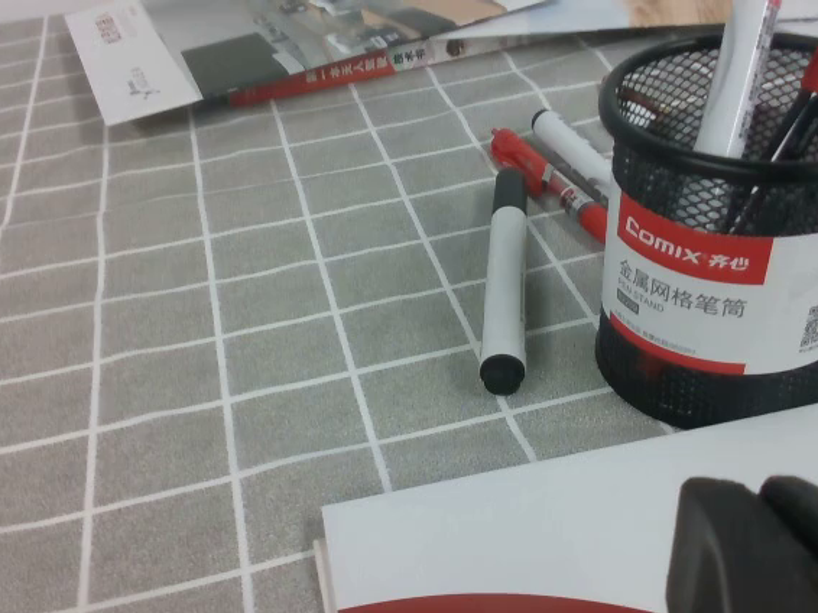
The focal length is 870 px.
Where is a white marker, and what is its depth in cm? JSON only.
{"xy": [503, 357], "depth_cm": 30.8}
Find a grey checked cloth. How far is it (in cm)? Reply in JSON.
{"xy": [217, 307], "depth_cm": 37.1}
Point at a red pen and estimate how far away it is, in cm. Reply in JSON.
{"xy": [509, 151], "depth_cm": 43.5}
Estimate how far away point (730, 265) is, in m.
0.252
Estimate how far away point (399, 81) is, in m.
0.525
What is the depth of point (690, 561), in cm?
10.8
